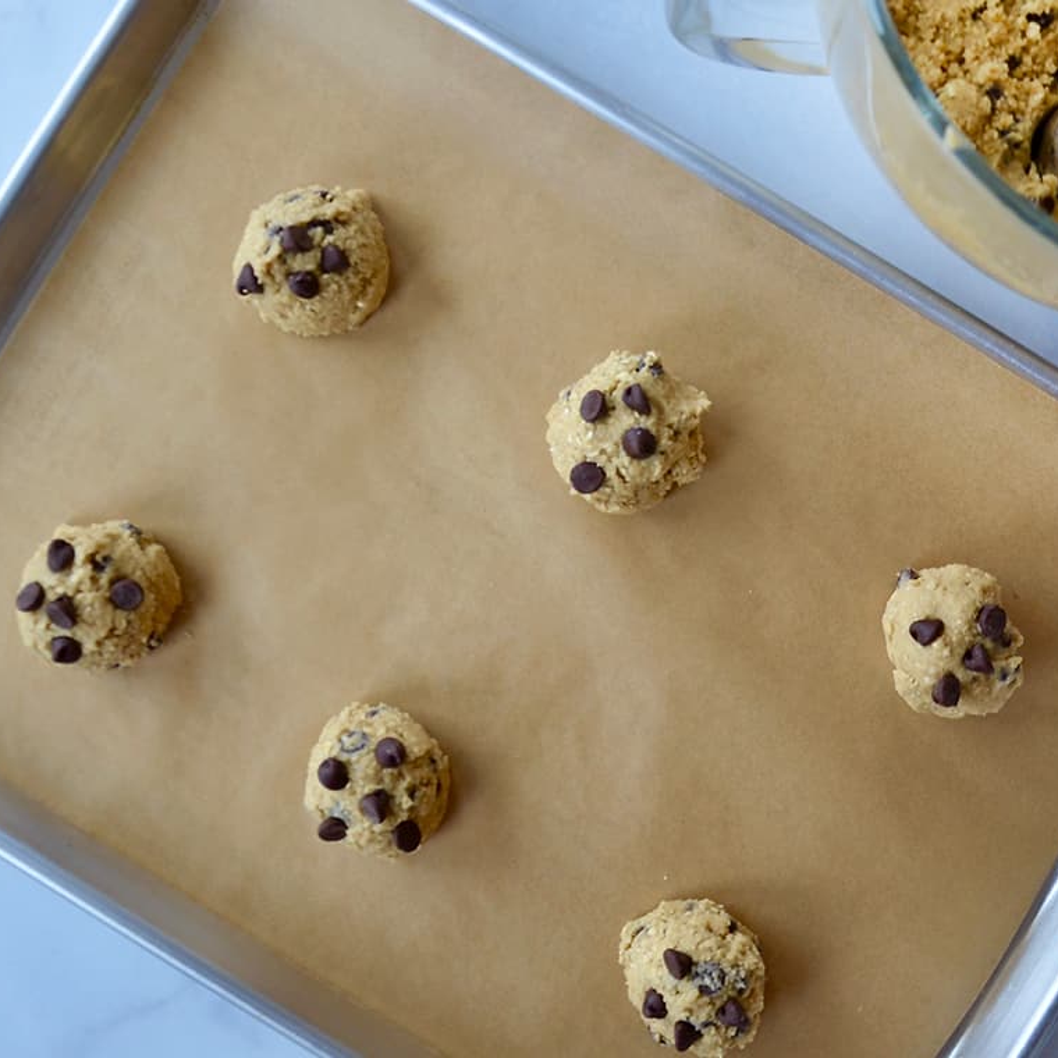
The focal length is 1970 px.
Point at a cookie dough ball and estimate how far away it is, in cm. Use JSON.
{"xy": [628, 433], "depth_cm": 54.9}
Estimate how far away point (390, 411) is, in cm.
57.6
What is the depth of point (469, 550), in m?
0.576
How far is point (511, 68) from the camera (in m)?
0.565
